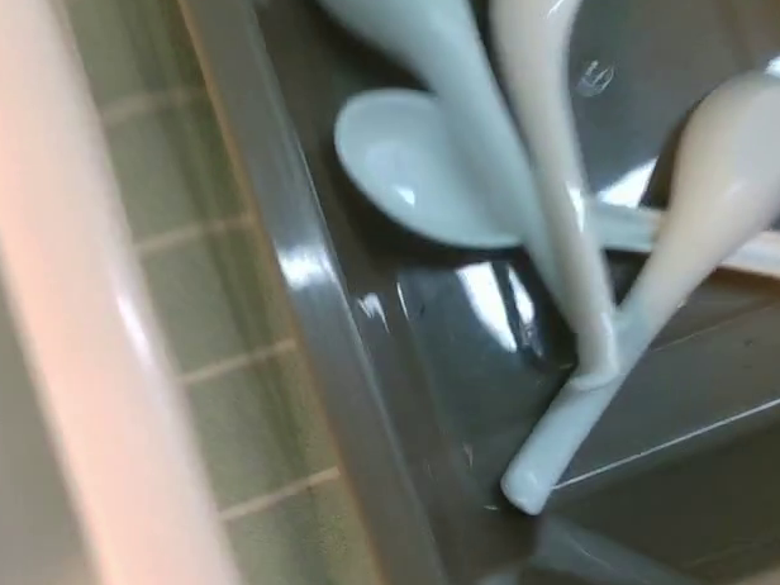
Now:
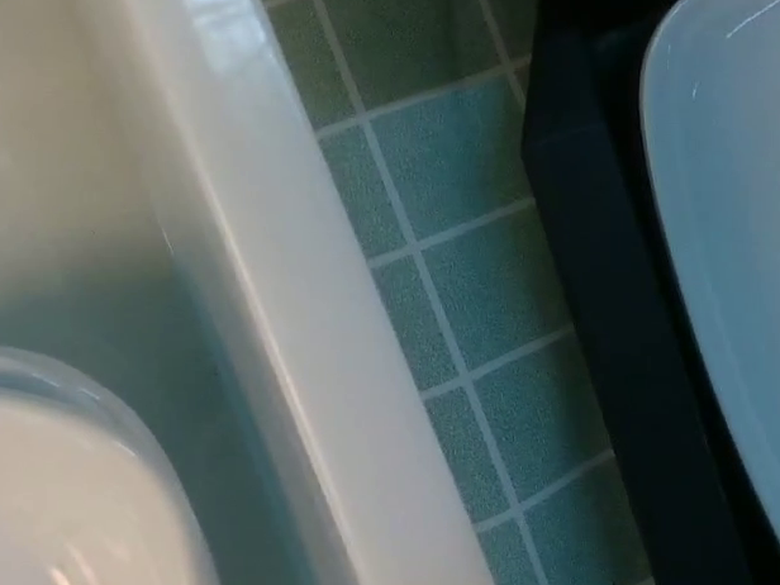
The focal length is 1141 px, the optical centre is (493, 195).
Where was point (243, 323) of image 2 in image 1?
out of view
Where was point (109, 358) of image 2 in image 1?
out of view
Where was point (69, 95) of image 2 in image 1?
out of view
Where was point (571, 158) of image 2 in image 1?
out of view
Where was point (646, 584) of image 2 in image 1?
out of view
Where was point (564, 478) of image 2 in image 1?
out of view
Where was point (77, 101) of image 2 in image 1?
out of view
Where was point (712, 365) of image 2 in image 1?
out of view
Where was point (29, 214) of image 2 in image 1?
out of view
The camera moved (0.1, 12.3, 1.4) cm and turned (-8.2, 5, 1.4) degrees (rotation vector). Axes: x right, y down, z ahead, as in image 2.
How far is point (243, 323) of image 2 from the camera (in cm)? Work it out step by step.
In image 1: out of view, so can't triangulate
Estimated depth ≈ 17.4 cm
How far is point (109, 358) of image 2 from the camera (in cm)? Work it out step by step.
In image 1: out of view, so can't triangulate
Estimated depth ≈ 29.8 cm
